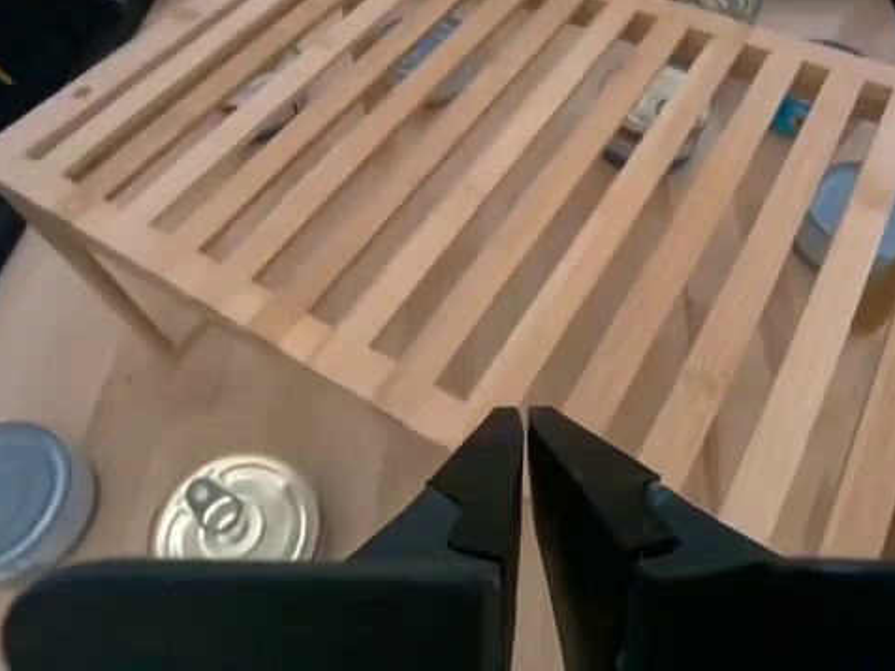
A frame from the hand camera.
> Turning the image 90 degrees counterclockwise, in which half would the pull-tab tin at column 234, row 515 land, top or bottom?
bottom
> Does the pull-tab tin at column 234, row 515 lie within pixel columns 0 to width / 2?
yes
